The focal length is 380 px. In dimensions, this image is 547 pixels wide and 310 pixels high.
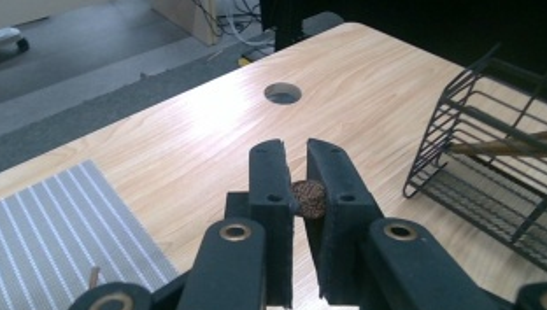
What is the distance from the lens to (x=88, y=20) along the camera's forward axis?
6.494ft

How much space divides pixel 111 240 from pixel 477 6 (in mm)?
1312

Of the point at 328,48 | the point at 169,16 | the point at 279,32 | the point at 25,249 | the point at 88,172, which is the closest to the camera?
the point at 25,249

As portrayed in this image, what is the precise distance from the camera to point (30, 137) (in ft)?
4.259

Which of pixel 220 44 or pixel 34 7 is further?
pixel 220 44

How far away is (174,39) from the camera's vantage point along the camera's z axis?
73.23 inches

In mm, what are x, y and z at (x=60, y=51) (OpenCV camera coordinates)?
(-1005, -488, 1732)

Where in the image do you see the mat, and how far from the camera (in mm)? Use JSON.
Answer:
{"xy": [14, 230], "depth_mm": 335}

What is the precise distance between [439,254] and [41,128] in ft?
5.069

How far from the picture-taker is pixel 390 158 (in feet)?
1.409

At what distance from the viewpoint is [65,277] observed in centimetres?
30.7

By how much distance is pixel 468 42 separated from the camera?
1300 mm

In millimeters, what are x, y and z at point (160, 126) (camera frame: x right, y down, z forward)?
(-135, -34, 448)

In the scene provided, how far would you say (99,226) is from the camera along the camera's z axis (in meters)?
0.343

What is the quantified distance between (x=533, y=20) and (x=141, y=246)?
4.157ft

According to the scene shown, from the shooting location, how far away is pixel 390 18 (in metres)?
1.498

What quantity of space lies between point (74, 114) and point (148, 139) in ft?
3.797

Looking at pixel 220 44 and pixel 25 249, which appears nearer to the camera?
pixel 25 249
